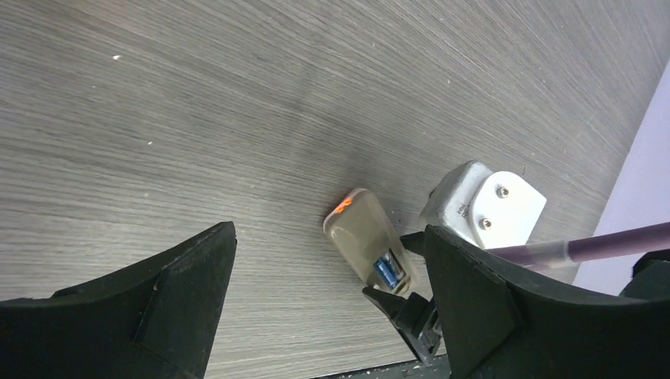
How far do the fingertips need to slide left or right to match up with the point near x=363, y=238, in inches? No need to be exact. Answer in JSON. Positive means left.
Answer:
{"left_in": -1}
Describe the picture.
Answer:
A black gripper is over a grey wood-grain surface, near a small beige rounded object with orange and blue parts and a white-and-grey block with screws.
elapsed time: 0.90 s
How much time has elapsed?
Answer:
The elapsed time is 0.90 s.
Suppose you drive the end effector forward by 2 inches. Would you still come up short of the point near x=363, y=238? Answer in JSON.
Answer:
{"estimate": true}
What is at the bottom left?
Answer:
It is a black gripper finger.
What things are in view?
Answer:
Black gripper fingers, a small beige object, a white-and-grey block, a purple rod, a grey wood-grain surface
